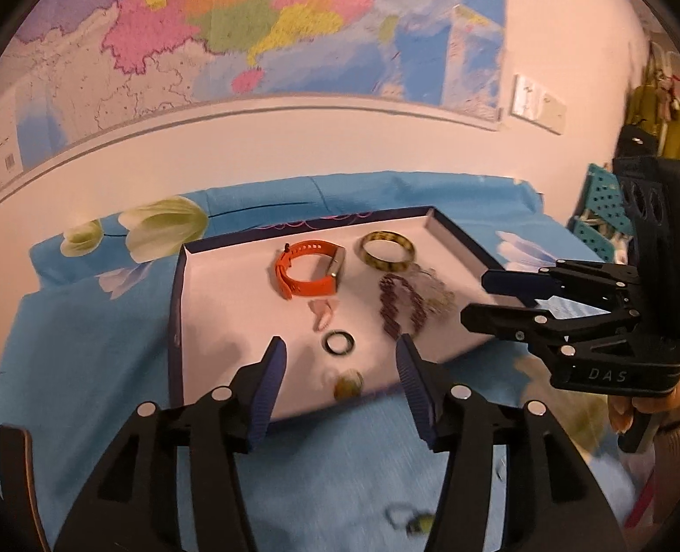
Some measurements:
depth margin the spot at (x=486, y=116) over the spot at (x=389, y=251) - 7cm
the spot at (x=351, y=373) depth estimate - 18cm
depth at the spot at (x=195, y=227) - 30cm
range to the spot at (x=429, y=416) - 7cm
estimated depth of the spot at (x=330, y=270) - 23cm
viewer distance to the spot at (x=446, y=239) - 31cm
spatial distance the spot at (x=351, y=373) to the spot at (x=429, y=416) - 12cm
